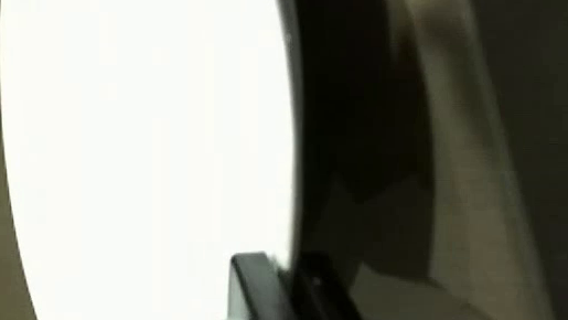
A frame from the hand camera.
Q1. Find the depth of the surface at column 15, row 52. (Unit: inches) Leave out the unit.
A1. 11.2

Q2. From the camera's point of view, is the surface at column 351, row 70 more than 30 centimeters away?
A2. no

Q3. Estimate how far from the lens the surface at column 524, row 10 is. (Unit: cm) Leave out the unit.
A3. 18.1

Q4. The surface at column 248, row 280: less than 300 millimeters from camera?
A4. yes

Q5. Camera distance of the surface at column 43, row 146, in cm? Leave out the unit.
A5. 28.4

